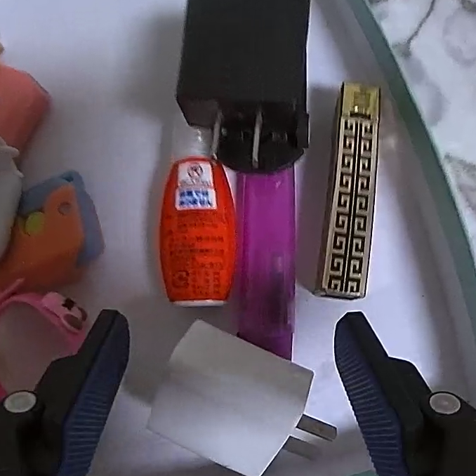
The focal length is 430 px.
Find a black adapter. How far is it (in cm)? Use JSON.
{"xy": [241, 78], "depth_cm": 12.3}
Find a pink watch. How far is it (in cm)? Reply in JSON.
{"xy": [65, 313], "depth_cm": 14.2}
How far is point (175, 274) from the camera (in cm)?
14.5
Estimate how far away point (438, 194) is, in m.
0.14
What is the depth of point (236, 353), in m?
0.12
